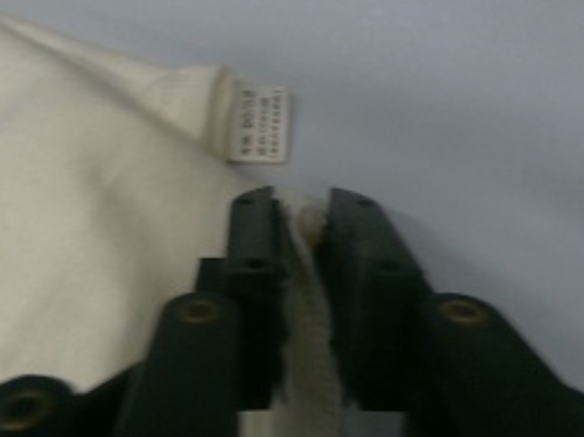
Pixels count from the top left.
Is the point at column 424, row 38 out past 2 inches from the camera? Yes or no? Yes
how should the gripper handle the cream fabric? Pinch it gently by the edge and move slowly so it doesn't slip or snag.
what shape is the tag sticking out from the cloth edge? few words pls roughly rectangular
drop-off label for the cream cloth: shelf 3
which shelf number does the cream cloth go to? The cream cloth goes to shelf 3.
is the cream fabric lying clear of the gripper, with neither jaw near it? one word No
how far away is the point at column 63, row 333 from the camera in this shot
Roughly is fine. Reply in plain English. Looks like 3 inches.
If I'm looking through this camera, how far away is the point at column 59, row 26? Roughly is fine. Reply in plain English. Somewhere near 5 inches.
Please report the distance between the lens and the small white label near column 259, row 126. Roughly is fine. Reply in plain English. 5 inches or so.
